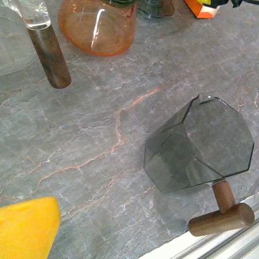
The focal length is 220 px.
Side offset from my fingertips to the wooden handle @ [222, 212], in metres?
0.053m to the right

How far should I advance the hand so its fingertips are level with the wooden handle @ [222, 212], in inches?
3.0in

